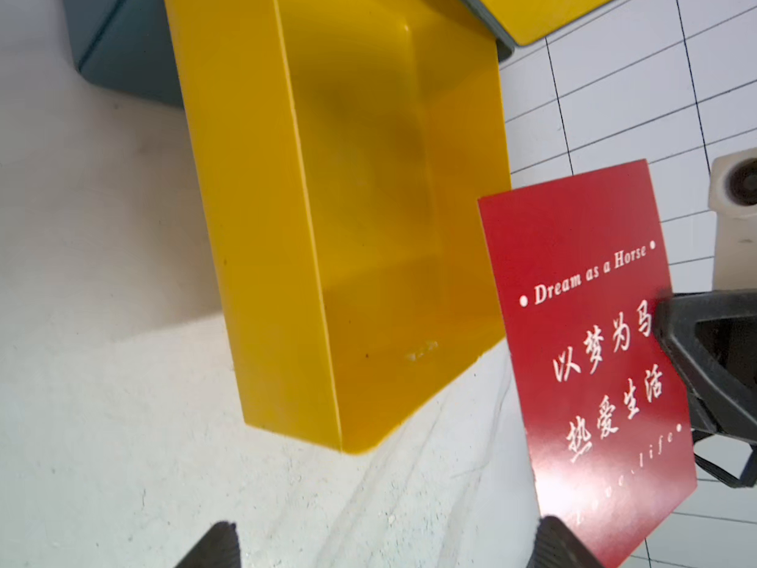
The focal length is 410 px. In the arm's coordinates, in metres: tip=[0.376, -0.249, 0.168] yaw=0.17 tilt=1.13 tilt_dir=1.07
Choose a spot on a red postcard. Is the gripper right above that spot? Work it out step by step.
Red postcard: pixel (574, 232)
Where the gripper would land: (112, 491)
Offset right in the picture ≈ 0.060 m
Offset up in the picture ≈ 0.083 m
Picture right, in the arm's axes = (cos(yaw), sin(yaw)) = (cos(0.17), sin(0.17)) = (0.986, 0.169)
Picture up, in the arm's axes = (-sin(yaw), cos(yaw)) = (-0.169, 0.986)
Move = offset right × picture right + offset up × picture up = 0.060 × (0.986, 0.169) + 0.083 × (-0.169, 0.986) = (0.045, 0.092) m
New position = tip + move = (0.376, -0.249) + (0.045, 0.092) = (0.421, -0.157) m
Length of the move = √(0.045² + 0.092²) = 0.102 m
Lined up (within 0.02 m)? 0.102 ≥ 0.02, so no
